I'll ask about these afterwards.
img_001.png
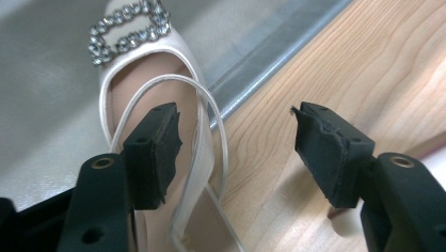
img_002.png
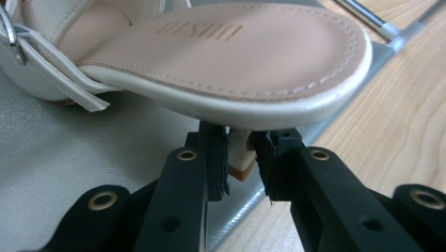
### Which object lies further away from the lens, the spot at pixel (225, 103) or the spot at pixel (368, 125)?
The spot at pixel (368, 125) is the farther one.

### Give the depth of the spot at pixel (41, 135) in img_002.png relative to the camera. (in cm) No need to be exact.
Its depth is about 15 cm.

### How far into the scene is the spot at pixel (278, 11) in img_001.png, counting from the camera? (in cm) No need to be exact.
Roughly 21 cm from the viewpoint.

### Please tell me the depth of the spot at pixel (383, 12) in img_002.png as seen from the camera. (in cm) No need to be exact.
23 cm or so.

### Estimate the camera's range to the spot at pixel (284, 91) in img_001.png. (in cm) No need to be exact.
I'd say 19 cm.

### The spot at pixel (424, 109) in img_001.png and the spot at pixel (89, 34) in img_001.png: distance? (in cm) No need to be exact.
Just about 29 cm.

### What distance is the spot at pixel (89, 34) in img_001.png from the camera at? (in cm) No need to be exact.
Roughly 21 cm.

